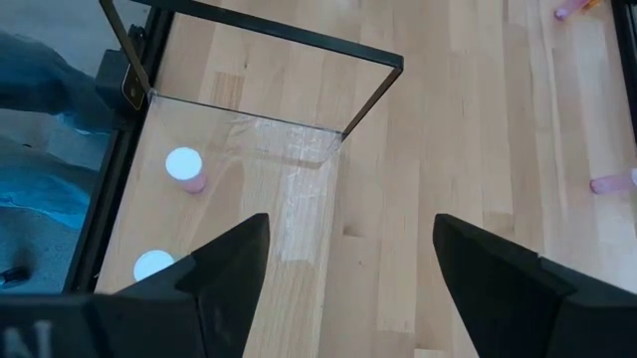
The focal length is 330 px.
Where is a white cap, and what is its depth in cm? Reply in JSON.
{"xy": [184, 163], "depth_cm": 24.8}
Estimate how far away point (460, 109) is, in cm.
45.7
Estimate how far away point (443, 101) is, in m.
0.454
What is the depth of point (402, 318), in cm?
36.5
